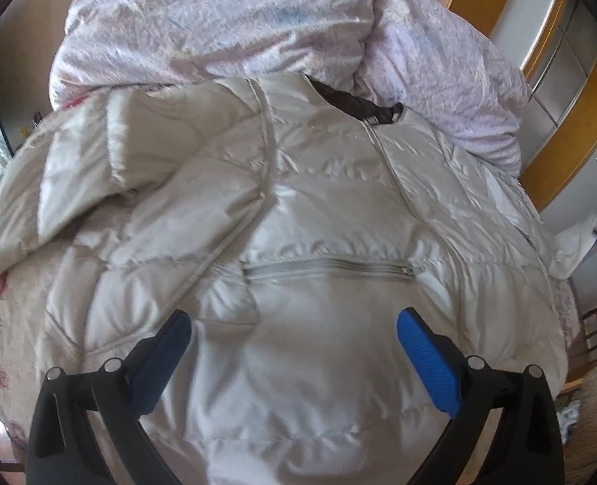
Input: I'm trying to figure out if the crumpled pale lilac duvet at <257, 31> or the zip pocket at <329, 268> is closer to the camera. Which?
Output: It looks like the zip pocket is nearer.
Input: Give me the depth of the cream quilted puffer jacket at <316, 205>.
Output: 17 cm from the camera.
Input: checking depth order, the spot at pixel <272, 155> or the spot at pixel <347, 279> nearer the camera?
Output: The spot at pixel <347, 279> is closest.
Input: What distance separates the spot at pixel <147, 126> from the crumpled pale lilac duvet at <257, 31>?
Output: That's roughly 26 cm.
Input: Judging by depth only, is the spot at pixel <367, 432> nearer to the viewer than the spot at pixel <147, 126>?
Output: yes
